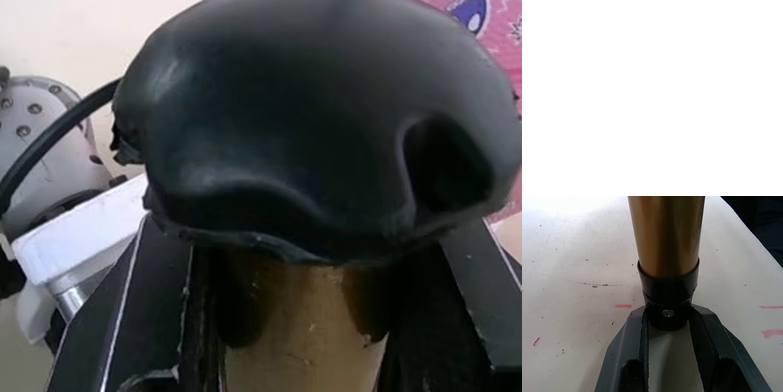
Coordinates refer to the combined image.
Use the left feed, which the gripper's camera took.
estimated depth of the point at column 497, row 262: 70 mm
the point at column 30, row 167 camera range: 196 mm
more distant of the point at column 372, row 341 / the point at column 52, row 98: the point at column 52, row 98
